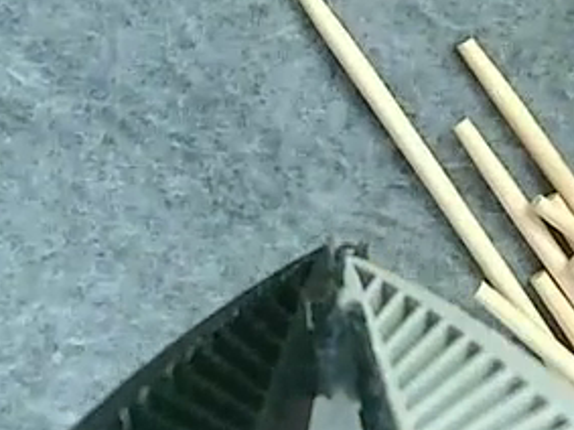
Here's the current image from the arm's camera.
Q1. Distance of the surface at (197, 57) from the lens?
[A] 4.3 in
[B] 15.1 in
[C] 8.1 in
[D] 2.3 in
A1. C

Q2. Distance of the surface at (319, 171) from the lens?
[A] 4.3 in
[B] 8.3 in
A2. B

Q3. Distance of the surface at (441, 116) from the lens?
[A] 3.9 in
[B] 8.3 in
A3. B

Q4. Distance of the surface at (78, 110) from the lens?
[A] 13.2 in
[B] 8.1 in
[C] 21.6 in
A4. B

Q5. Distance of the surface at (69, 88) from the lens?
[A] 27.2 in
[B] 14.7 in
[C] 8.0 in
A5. C

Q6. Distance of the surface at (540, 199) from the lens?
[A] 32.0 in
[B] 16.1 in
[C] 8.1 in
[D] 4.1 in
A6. C

